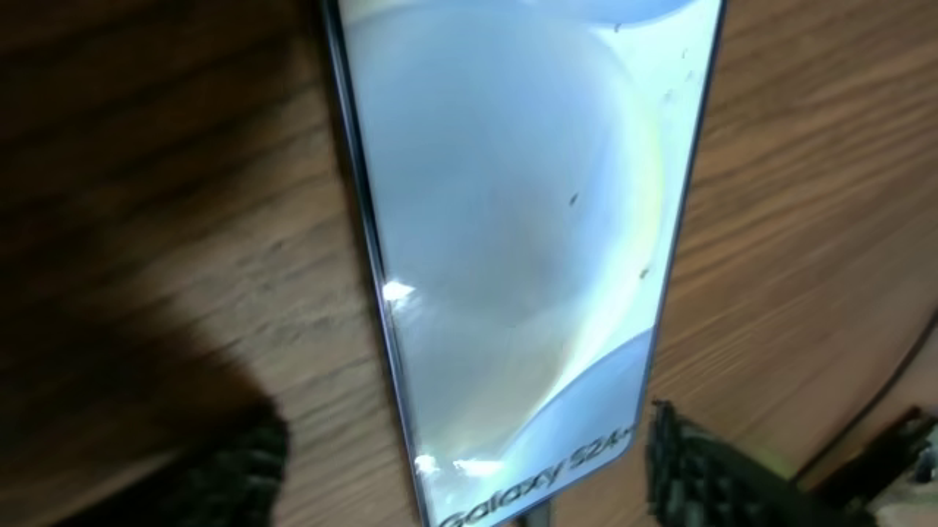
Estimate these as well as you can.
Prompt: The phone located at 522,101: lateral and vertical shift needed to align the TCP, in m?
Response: 0.010 metres to the right and 0.062 metres up in the gripper's frame.

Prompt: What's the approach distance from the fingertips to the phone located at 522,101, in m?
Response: Looks like 0.014 metres.

